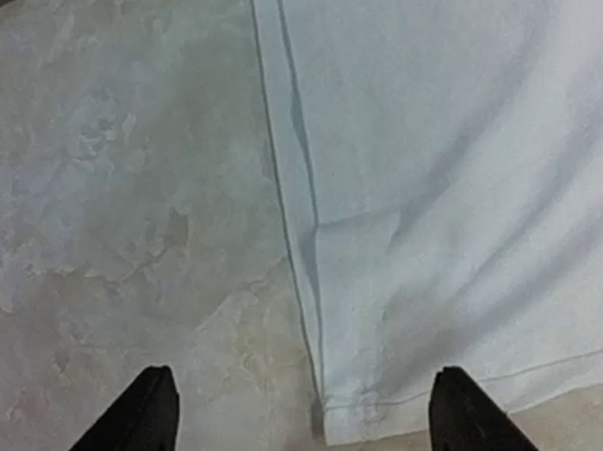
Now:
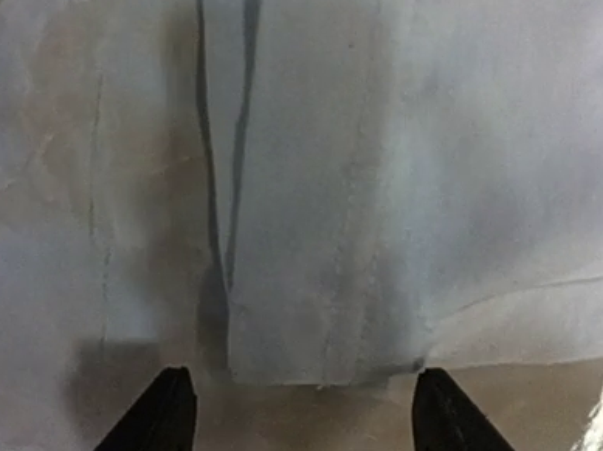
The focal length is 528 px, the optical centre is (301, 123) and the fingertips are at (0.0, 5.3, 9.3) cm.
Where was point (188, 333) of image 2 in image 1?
[308, 430]
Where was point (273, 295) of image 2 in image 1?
[340, 403]
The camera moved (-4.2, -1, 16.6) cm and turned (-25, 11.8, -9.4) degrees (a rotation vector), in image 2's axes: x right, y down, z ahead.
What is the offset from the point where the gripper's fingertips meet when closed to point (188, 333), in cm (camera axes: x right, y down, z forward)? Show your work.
Match in image 1: (308, 430)
Lens distortion: too large to triangulate
Depth by eye ≈ 10.3 cm
Right of the camera ≈ -2.4 cm
Down from the camera ≈ 4.4 cm
From the fingertips = (right, down, depth) - fingertips = (-2.4, 4.4, 10.3) - (0.0, 5.3, 9.3) = (-2.4, -0.9, 1.0) cm
Would the fingertips close on that exact spot? maybe
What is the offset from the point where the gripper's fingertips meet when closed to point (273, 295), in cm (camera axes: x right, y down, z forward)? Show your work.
Match in image 1: (340, 403)
Lens distortion: too large to triangulate
Depth by eye ≈ 9.9 cm
Right of the camera ≈ -0.5 cm
Down from the camera ≈ 3.4 cm
From the fingertips = (right, down, depth) - fingertips = (-0.5, 3.4, 9.9) - (0.0, 5.3, 9.3) = (-0.5, -1.9, 0.6) cm
Would the fingertips close on that exact spot? maybe
